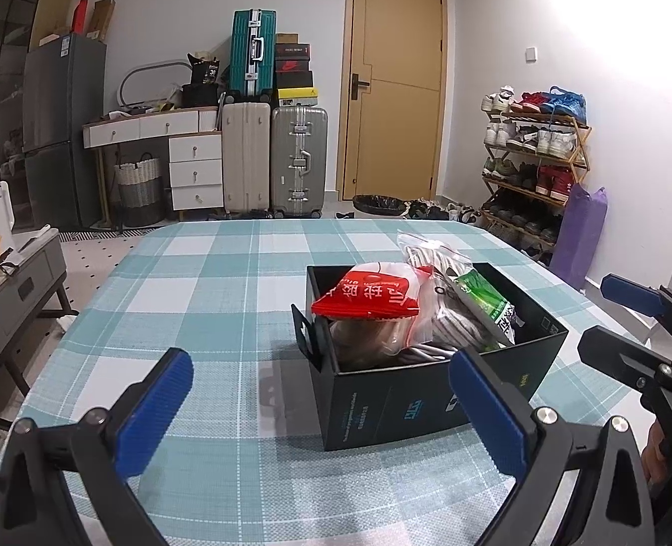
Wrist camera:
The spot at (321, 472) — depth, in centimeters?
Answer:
15.6 cm
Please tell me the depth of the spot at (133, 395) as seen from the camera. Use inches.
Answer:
2.7 in
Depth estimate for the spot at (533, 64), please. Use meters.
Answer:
1.287 m
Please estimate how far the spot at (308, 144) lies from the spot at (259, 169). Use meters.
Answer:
0.338 m
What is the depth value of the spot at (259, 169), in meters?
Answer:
1.770 m
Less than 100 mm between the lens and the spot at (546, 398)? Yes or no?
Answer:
no
